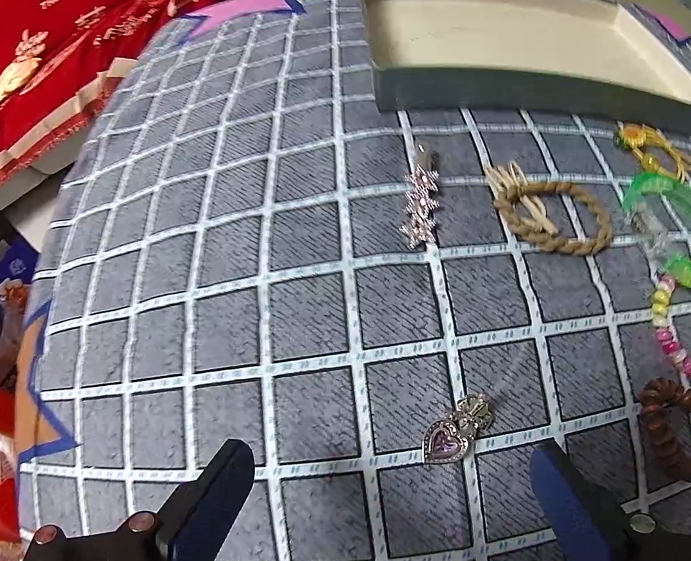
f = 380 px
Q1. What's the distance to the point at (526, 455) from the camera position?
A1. It's roughly 123mm from the lens.

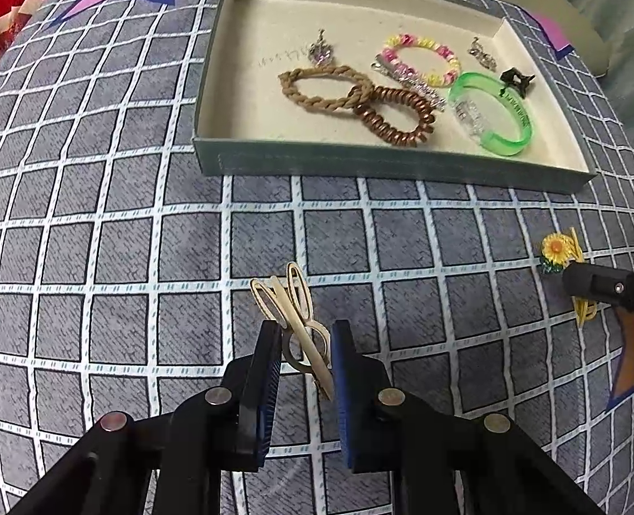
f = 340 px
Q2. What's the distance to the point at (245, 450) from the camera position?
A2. It's roughly 63mm from the lens.

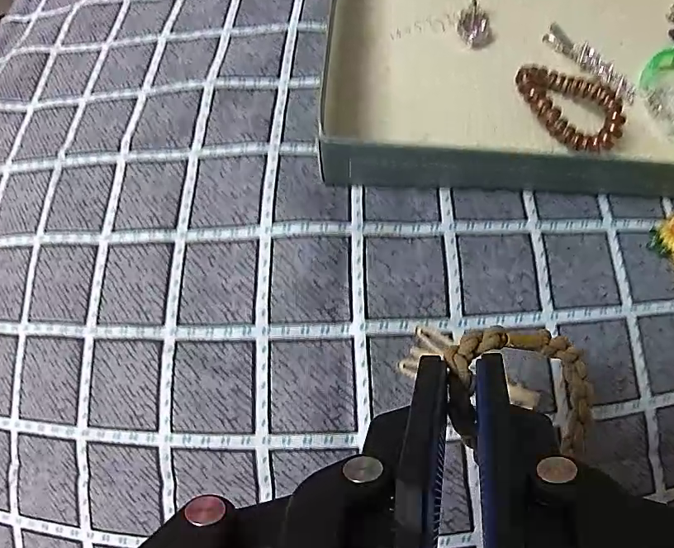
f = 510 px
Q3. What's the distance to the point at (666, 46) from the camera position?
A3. It's roughly 258mm from the lens.

